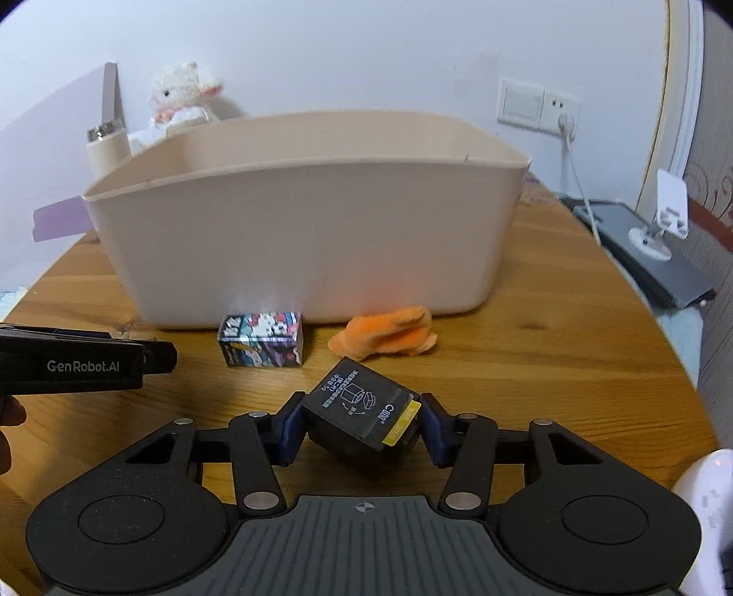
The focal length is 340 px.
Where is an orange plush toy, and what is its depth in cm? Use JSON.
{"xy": [390, 337], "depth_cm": 21.0}
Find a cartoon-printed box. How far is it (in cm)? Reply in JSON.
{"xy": [261, 338], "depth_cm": 19.4}
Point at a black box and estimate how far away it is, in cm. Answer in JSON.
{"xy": [362, 408], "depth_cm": 12.0}
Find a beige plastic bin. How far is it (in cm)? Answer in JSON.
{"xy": [312, 220], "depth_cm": 16.8}
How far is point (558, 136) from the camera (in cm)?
52.7
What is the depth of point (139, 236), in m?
0.161
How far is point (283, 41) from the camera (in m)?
0.445
